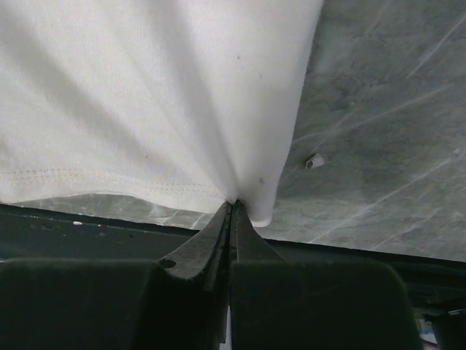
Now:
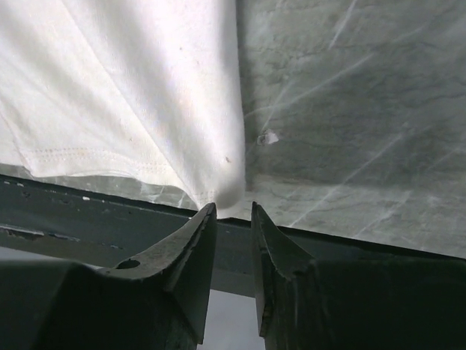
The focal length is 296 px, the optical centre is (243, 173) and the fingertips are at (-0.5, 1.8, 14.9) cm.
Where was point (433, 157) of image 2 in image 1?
out of view
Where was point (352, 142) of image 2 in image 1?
[399, 166]
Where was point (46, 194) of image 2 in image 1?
[23, 220]
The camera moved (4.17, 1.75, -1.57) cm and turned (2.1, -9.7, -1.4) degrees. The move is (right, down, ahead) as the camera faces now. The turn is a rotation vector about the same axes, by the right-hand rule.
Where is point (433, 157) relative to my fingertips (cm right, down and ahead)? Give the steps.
In image 1: out of view, so can't triangulate
Depth ≈ 13.1 cm
Right of the camera = (x - centre x) × depth / focal length = (433 - 243) × 13.1 / 296 = 8.4 cm
Down from the camera = (y - centre y) × depth / focal length = (157 - 173) × 13.1 / 296 = -0.7 cm
Offset = (right, down, depth) - fingertips = (8.4, -0.7, 13.1) - (-0.5, 1.8, 14.9) = (8.9, -2.5, -1.8) cm
If I closed now, would that point be between the fingertips? no
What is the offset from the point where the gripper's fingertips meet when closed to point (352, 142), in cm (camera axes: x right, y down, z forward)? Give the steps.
In image 1: (399, 166)
Lens distortion: small
With the camera's turn undone = (399, 166) rotated by (-2.1, 9.7, 1.4) degrees = (470, 182)
Disparity in x = 470 - 352 = 118 px
Pixels from centre = 470 - 243 = 227 px
Depth = (focal length × move right - pixels from centre × move ahead) / disparity = (296 × 4.17 - 227 × (-1.57)) / 118 = (1234.32 - (-356.39)) / 118 = 1590.71 / 118 = 13.5 cm
Right of the camera = (x - centre x) × depth / focal length = (352 - 243) × 13.5 / 296 = 5.0 cm
Down from the camera = (y - centre y) × depth / focal length = (142 - 173) × 13.5 / 296 = -1.4 cm
Offset = (right, down, depth) - fingertips = (5.0, -1.4, 13.5) - (-0.5, 1.8, 14.9) = (5.5, -3.2, -1.4) cm
If I closed now, would that point be between the fingertips? no
